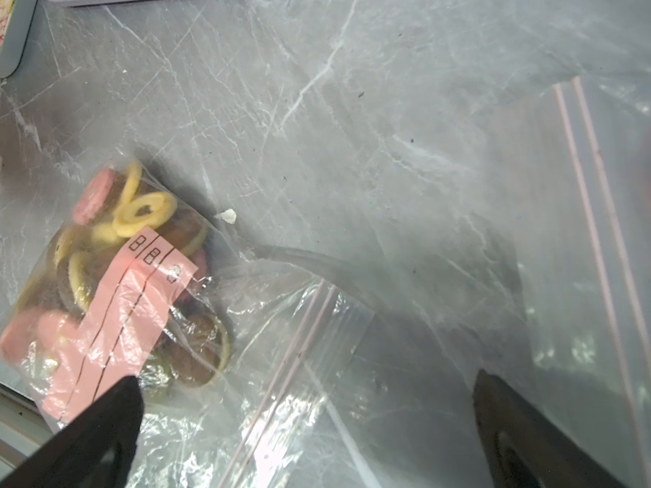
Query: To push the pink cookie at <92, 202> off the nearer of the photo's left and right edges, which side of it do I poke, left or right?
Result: Right
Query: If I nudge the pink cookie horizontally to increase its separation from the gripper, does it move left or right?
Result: Left
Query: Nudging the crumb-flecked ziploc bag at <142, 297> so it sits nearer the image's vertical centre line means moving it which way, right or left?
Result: Right
